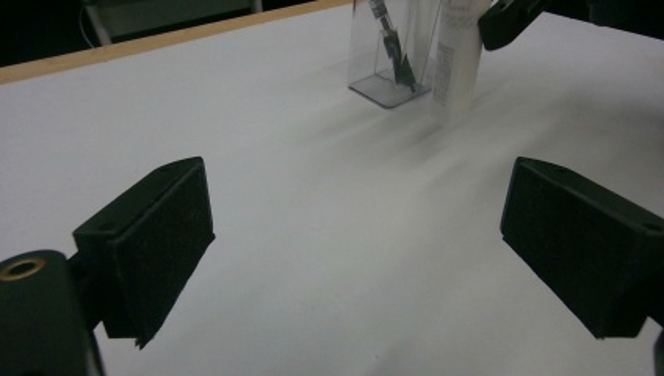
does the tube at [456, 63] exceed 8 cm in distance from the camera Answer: Yes
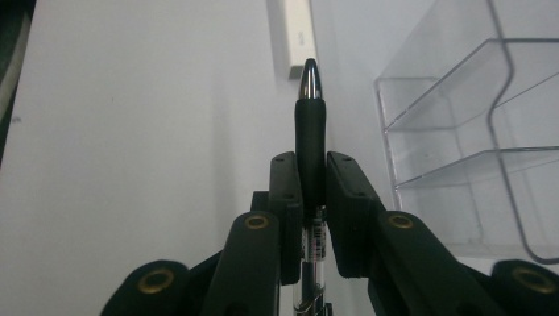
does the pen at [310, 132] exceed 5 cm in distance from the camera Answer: Yes
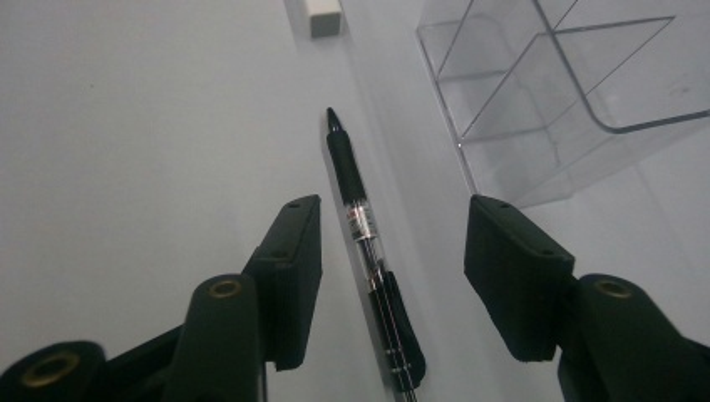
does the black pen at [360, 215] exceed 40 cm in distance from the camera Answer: No
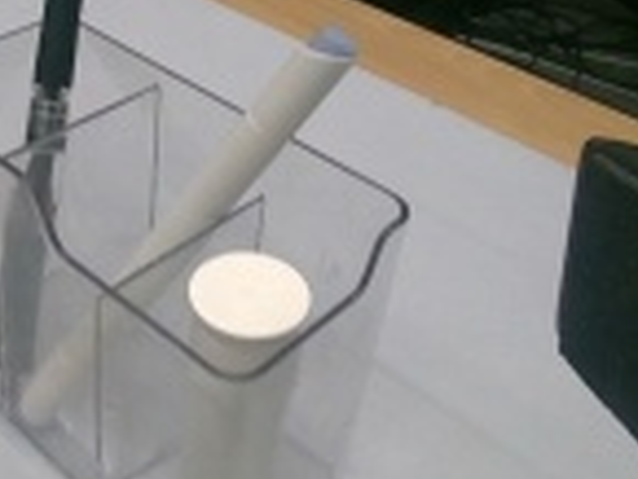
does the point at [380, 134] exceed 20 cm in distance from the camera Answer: Yes
